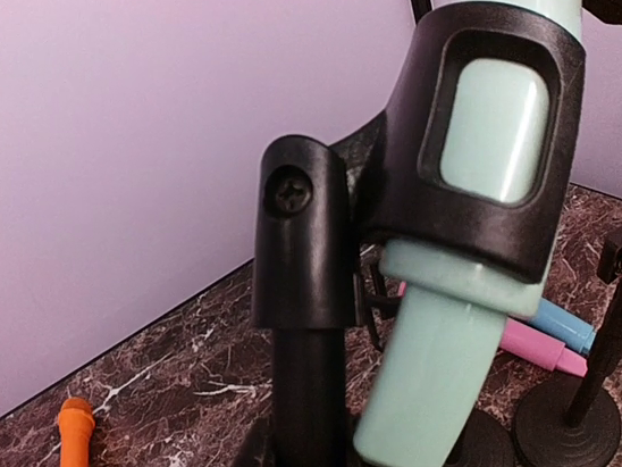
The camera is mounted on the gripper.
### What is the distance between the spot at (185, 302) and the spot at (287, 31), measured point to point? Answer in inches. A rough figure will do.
18 inches.

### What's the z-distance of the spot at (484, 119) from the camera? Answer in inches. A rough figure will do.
2 inches.

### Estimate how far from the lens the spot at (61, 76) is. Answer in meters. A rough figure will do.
0.40 meters.

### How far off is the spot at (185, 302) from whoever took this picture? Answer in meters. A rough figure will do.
0.61 meters.

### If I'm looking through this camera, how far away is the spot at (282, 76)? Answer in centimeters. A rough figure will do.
58 centimeters.

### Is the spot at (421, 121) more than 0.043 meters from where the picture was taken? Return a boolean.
True

